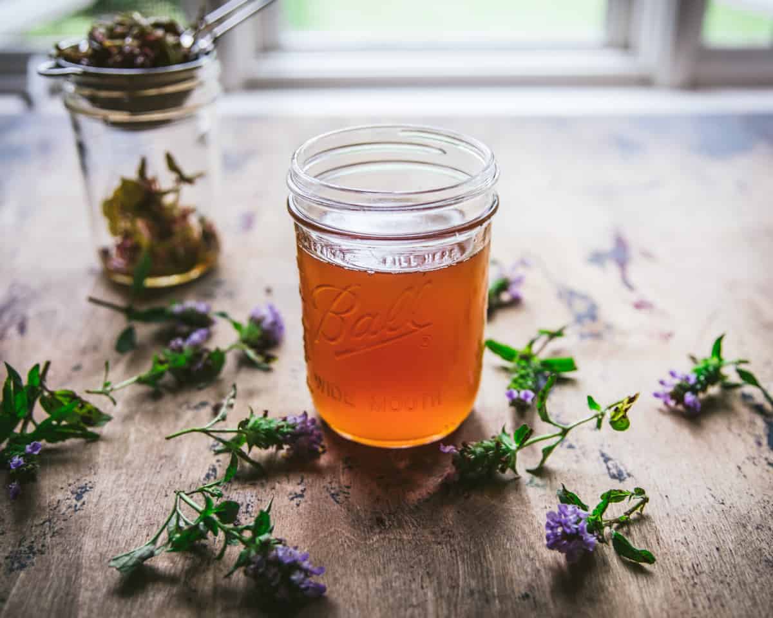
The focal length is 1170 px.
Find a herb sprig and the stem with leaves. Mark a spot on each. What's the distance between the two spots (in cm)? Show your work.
Herb sprig: at (252, 539), depth ≈ 45.3 cm
Stem with leaves: at (522, 439), depth ≈ 49.0 cm
Gap in the image plane ≈ 11.5 cm
Depth gap = 49.0 - 45.3 = 3.7 cm
Straight-line distance = sqrt(gap in the image plane^2 + depth gap^2) = sqrt(11.5^2 + 3.7^2) = 12.1 cm
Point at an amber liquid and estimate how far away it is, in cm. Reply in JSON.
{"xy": [393, 348], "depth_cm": 48.8}
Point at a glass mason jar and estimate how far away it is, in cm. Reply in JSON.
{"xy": [391, 278], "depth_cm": 47.9}
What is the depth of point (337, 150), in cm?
53.3
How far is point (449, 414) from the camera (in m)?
0.511
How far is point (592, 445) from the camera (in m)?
0.519
